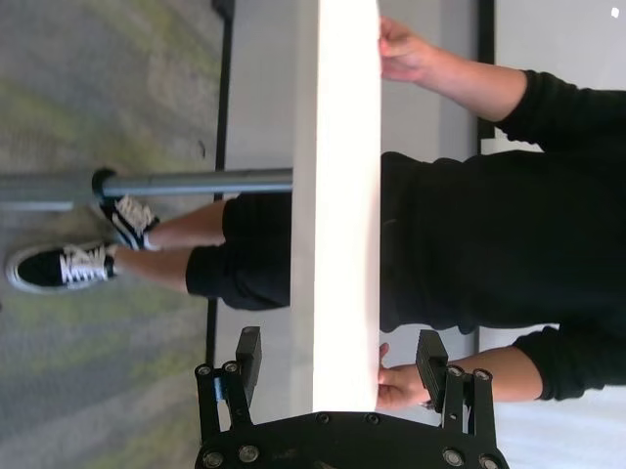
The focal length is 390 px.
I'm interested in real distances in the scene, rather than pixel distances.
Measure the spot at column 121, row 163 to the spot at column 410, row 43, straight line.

I get 87.0 cm.

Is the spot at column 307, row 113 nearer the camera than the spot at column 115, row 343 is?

yes

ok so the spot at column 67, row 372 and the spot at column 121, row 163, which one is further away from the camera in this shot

The spot at column 121, row 163 lies farther out.

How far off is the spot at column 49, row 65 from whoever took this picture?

The camera is 89.5 cm from the spot at column 49, row 65.

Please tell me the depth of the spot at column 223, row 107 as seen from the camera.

Close to 160.3 cm.

